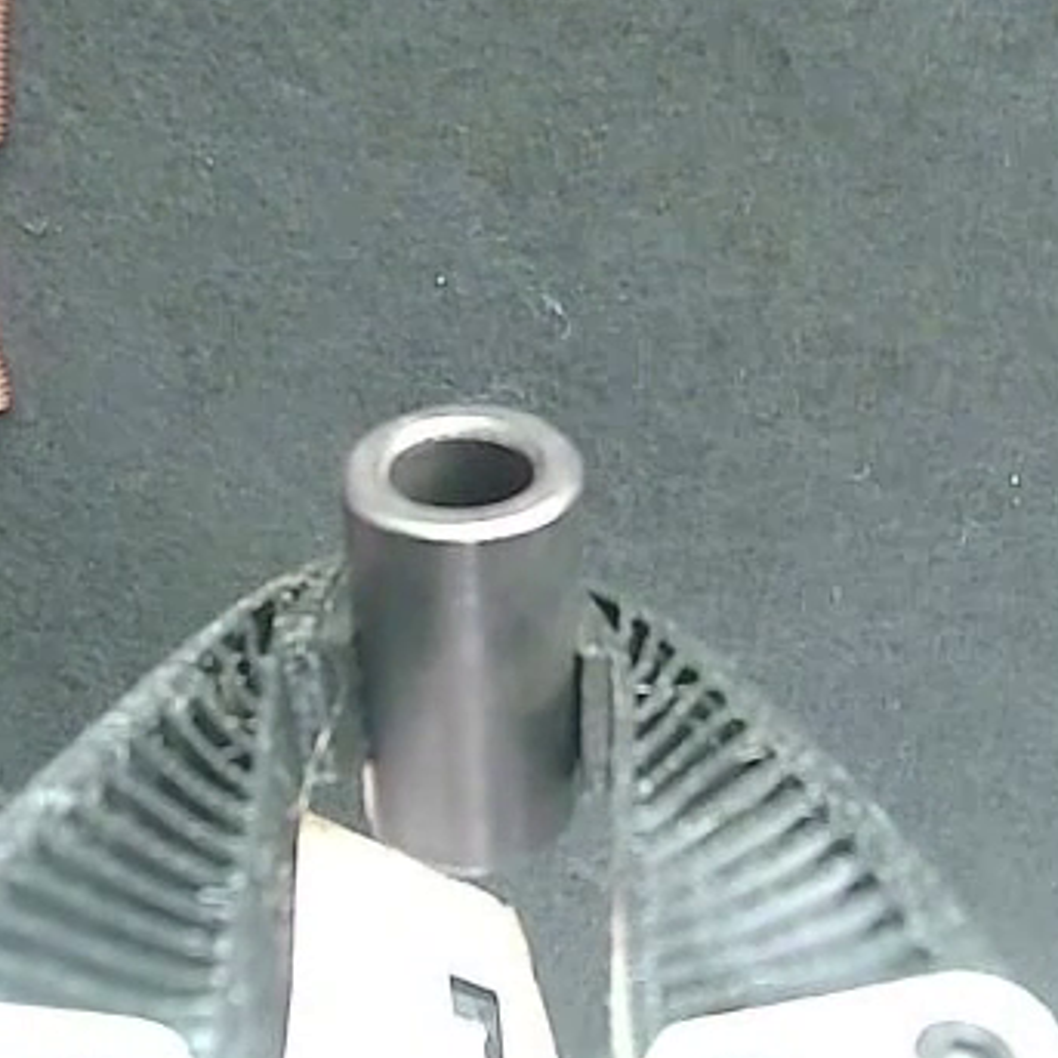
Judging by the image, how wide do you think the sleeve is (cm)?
1.9cm.
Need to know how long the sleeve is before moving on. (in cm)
4.1cm.
